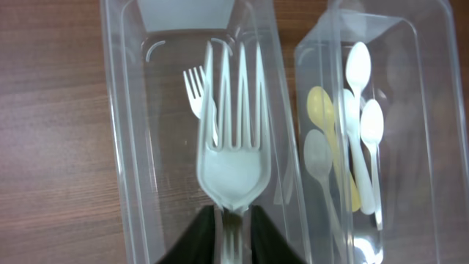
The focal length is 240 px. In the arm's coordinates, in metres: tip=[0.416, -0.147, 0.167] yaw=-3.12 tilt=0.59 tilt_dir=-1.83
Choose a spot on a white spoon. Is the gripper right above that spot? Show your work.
White spoon: pixel (318, 153)
Going straight down, the gripper lands at: (205, 178)
Error right in the picture ≈ 0.138 m
Error up in the picture ≈ 0.030 m
Picture right, in the arm's axes = (cos(yaw), sin(yaw)) = (cos(-3.12), sin(-3.12)) = (-1.000, -0.022)
Picture up, in the arm's axes = (-sin(yaw), cos(yaw)) = (0.022, -1.000)
Move = error right · picture right + error up · picture up = 0.138 · (-1.000, -0.022) + 0.030 · (0.022, -1.000) = (-0.137, -0.033) m
Goal = tip + move = (0.416, -0.147) + (-0.137, -0.033) = (0.279, -0.180) m
Length of the move = √((-0.137)² + (-0.033)²) = 0.141 m
Lined up (within 0.02 m)? 0.141 ≥ 0.02, so no
